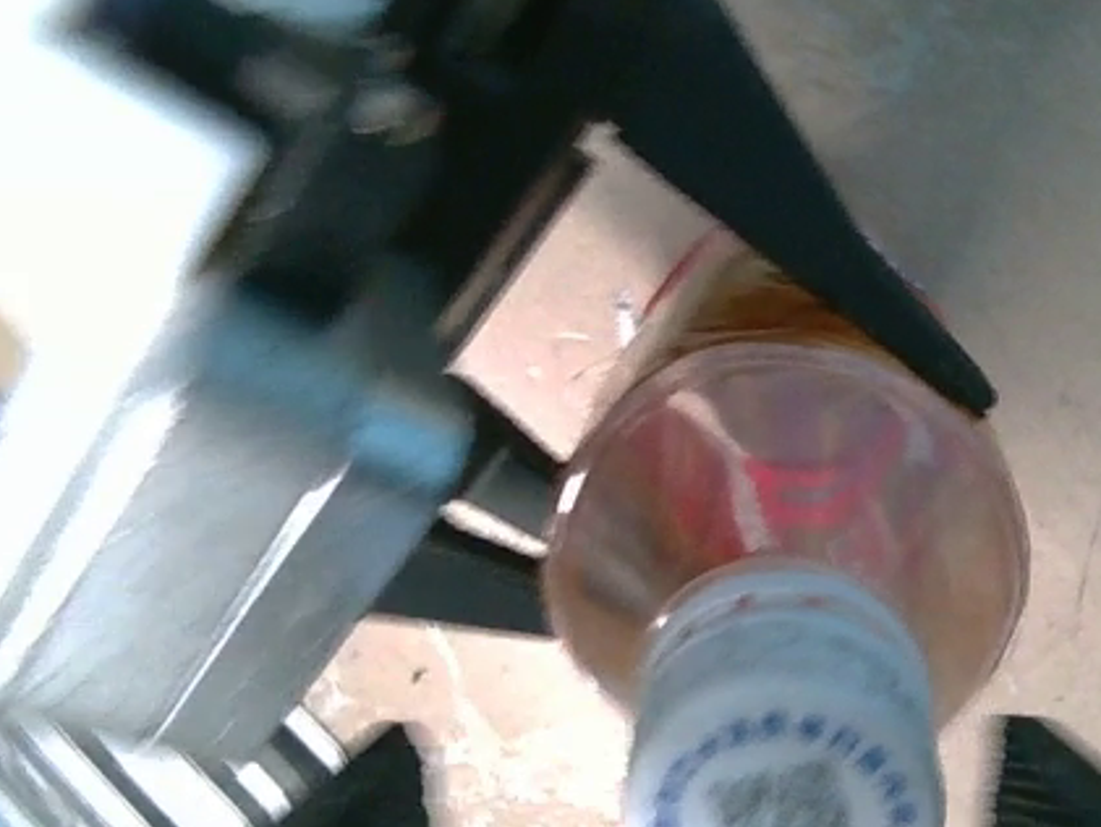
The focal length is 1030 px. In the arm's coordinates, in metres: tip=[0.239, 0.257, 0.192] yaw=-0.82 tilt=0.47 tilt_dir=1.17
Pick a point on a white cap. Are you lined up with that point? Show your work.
White cap: at (783, 807)
Spot straight below the gripper: (714, 772)
Error right in the picture: about 0.006 m
Error up in the picture: about 0.000 m
Picture right, in the arm's axes = (cos(yaw), sin(yaw)) = (cos(-0.82), sin(-0.82)) = (0.682, -0.731)
Picture up, in the arm's axes = (-sin(yaw), cos(yaw)) = (0.731, 0.682)
Move = error right * picture right + error up * picture up = 0.006 * (0.682, -0.731) + 0.000 * (0.731, 0.682) = (0.004, -0.004) m
Target = tip + move = (0.239, 0.257) + (0.004, -0.004) = (0.243, 0.253) m
Distance to move = sqrt(0.004^2 + (-0.004)^2) = 0.006 m
Lined up (within 0.02 m)? 0.006 < 0.02, so yes
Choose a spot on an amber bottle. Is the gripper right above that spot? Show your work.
Amber bottle: at (783, 493)
Spot straight below the gripper: (714, 772)
Error right in the picture: about 0.002 m
Error up in the picture: about 0.023 m
Picture right, in the arm's axes = (cos(yaw), sin(yaw)) = (cos(-0.82), sin(-0.82)) = (0.682, -0.731)
Picture up, in the arm's axes = (-sin(yaw), cos(yaw)) = (0.731, 0.682)
Move = error right * picture right + error up * picture up = 0.002 * (0.682, -0.731) + 0.023 * (0.731, 0.682) = (0.018, 0.014) m
Target = tip + move = (0.239, 0.257) + (0.018, 0.014) = (0.257, 0.271) m
Distance to move = sqrt(0.018^2 + 0.014^2) = 0.023 m
Lined up (within 0.02 m)? 0.023 >= 0.02, so no
